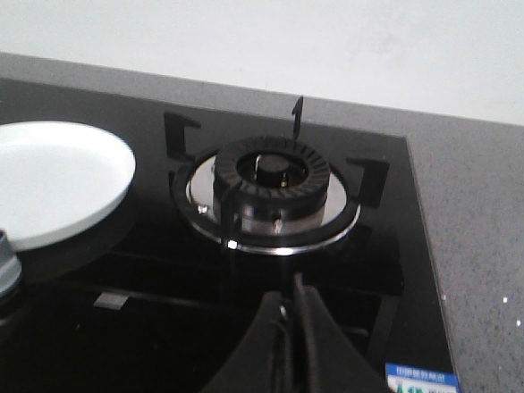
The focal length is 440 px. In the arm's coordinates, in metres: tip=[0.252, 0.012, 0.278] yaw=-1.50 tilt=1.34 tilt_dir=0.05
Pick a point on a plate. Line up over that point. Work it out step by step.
Plate: at (54, 179)
Where the gripper would land: below the image
Gap right in the image ≈ -0.209 m
Gap up in the image ≈ 0.280 m
Image right, in the arm's axes = (cos(yaw), sin(yaw)) = (cos(-1.50), sin(-1.50)) = (0.071, -0.997)
Image up, in the arm's axes = (-sin(yaw), cos(yaw)) = (0.997, 0.071)
Move = gap right × image right + gap up × image up = -0.209 × (0.071, -0.997) + 0.280 × (0.997, 0.071) = (0.264, 0.228) m
New position = tip + move = (0.252, 0.012) + (0.264, 0.228) = (0.516, 0.240) m
Distance to move = √(0.264² + 0.228²) = 0.349 m
Lined up before the move (within 0.02 m)? 0.349 ≥ 0.02, so no
